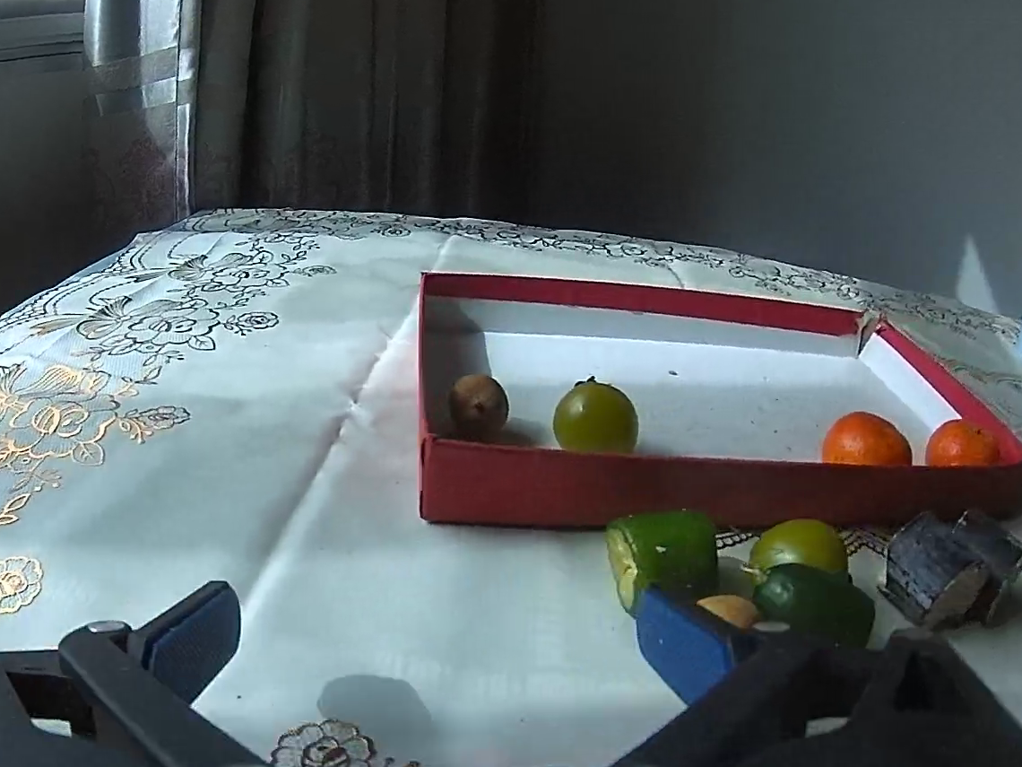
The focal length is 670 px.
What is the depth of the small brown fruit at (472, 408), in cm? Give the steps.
Physical size ≈ 2.4 cm
Edges: (449, 408), (508, 408)
Apparent size = 508 − 449 = 59 px
Distance from the camera = focal length × physical size ÷ apparent size = 670 × 2.4 ÷ 59 = 27.3 cm
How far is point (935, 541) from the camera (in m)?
0.188
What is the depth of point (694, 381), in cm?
35.0
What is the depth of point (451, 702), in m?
0.167
